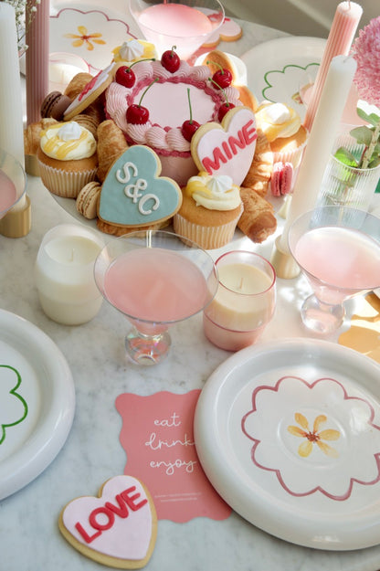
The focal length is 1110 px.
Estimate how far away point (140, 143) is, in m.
1.108
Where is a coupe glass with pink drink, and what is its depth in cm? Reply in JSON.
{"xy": [154, 286], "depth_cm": 102.1}
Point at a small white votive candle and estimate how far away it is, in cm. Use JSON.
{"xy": [68, 274], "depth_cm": 105.2}
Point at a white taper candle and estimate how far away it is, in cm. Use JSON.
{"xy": [320, 140], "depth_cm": 106.7}
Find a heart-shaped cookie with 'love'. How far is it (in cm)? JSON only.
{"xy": [113, 523], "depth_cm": 93.0}
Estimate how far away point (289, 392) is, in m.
1.040
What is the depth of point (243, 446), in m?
0.993
